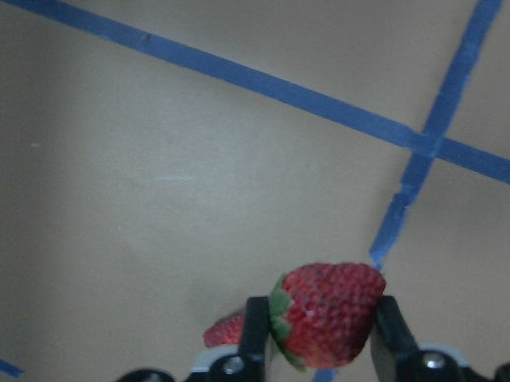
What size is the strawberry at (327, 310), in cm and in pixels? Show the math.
Real span ≈ 3.0 cm
Edge pixels: (327, 264), (327, 367)
Apparent span = 367 - 264 = 103 px
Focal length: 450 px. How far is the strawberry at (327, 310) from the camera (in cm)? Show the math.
Distance from the camera = focal length · real span / apparent span = 450 · 3.0 / 103 = 13.1 cm
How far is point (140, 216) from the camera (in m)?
0.240
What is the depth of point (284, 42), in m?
0.199
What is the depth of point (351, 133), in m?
0.204
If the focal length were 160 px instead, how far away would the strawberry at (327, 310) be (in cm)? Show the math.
Distance from the camera = focal length · real span / apparent span = 160 · 3.0 / 103 = 4.7 cm
